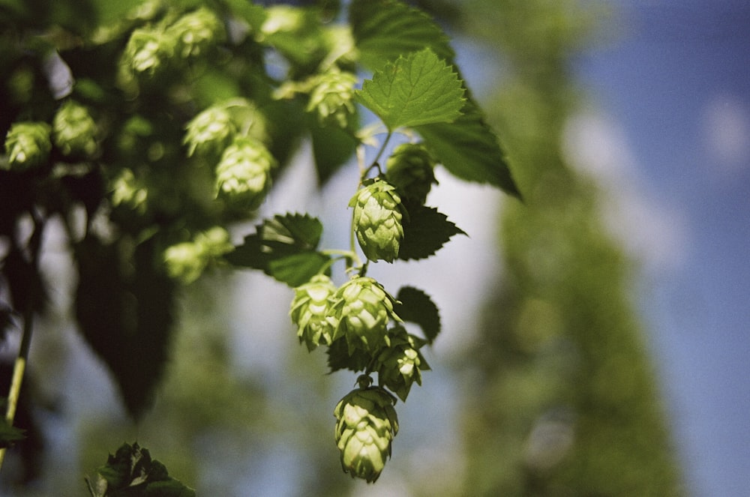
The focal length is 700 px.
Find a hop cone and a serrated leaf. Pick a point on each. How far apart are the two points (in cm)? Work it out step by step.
Hop cone: at (365, 431), depth ≈ 27.2 cm
Serrated leaf: at (414, 91), depth ≈ 29.7 cm
Offset in the image plane ≈ 13.9 cm
Depth offset = 29.7 - 27.2 = 2.5 cm
Total distance = √(offset in the image plane² + depth offset²) = √(13.9² + 2.5²) = 14.1 cm
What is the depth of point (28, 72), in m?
0.387
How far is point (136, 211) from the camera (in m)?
0.389
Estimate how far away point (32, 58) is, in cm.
39.2
